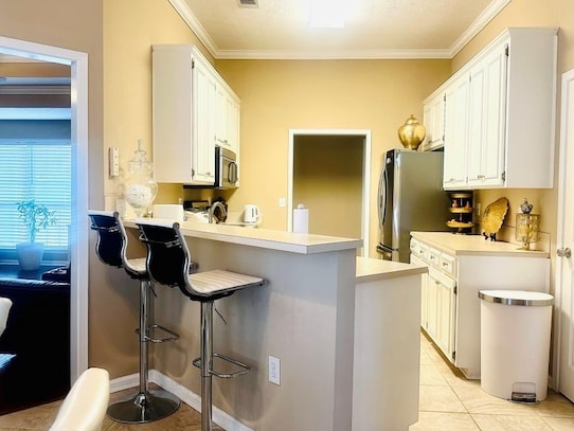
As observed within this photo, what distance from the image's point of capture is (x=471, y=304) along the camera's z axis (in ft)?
9.55

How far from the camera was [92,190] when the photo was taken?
8.42ft

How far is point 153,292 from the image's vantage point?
2.75 metres

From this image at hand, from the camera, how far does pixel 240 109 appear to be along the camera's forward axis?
5.08 m

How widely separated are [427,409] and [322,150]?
14.8 ft

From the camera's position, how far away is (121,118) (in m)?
2.77

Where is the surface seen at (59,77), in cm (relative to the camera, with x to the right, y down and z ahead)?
(-265, -161, 476)

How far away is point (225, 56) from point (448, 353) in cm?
410

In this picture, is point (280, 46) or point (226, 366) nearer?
point (226, 366)

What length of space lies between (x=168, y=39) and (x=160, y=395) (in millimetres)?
2809

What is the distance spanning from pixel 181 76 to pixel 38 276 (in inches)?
125

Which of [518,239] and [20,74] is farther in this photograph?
[20,74]

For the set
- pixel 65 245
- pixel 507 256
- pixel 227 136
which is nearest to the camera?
pixel 507 256

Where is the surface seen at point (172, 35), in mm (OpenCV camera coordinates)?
(-1012, -1587, 3579)

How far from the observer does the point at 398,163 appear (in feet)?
13.3

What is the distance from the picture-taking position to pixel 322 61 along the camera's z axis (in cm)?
498

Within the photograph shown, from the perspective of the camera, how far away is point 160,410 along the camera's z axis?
2423mm

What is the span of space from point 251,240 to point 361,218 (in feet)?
15.8

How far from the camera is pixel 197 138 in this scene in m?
3.34

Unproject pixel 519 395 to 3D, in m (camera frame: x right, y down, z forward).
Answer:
(1.46, 1.13, 2.58)

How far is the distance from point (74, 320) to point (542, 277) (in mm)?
3106

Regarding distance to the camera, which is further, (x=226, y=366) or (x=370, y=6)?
(x=370, y=6)

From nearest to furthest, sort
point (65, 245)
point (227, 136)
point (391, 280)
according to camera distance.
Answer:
point (391, 280) < point (227, 136) < point (65, 245)
